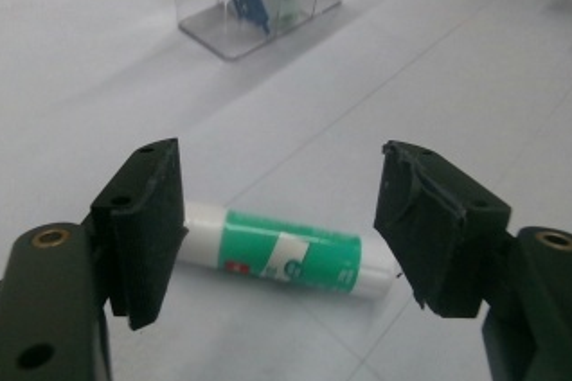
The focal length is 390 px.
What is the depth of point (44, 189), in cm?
19.0
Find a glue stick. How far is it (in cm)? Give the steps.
Pixel: (240, 243)
Opposite edges: (284, 280), (295, 224)
Span in pixels = √((295 − 284)² + (280 − 224)²) = 57 px
Actual span ≈ 2.3 cm
Distance = focal length × actual span ÷ span in pixels = 390 × 2.3 ÷ 57 = 15.7 cm
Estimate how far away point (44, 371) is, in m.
0.051
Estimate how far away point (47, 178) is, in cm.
19.4
